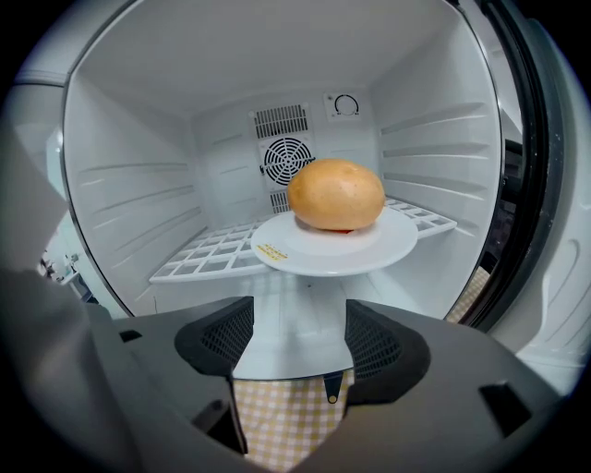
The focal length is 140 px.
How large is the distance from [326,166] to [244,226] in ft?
0.541

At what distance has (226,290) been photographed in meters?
0.266

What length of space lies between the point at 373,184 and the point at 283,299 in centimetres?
26.6

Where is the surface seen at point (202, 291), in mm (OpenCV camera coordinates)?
(-154, 95, 196)

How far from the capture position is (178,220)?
17.3 cm

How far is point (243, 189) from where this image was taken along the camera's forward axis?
243 millimetres

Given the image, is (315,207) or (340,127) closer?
(315,207)

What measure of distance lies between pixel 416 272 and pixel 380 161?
0.212 m

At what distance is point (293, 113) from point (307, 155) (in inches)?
3.21

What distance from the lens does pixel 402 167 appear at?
0.180 m

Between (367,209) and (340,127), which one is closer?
(367,209)

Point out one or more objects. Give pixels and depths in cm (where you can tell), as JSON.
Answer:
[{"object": "orange-brown bun", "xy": [334, 193], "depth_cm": 10.2}, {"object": "white plate", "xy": [334, 244]}]

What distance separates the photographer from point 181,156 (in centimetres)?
17.9

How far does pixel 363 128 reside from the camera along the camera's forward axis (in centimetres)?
20.9

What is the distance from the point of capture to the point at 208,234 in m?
0.218

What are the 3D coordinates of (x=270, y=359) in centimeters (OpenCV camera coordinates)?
(-4.0, 19.1, 16.8)

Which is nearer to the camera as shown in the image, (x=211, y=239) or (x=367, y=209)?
(x=367, y=209)

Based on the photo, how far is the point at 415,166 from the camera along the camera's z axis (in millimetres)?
154
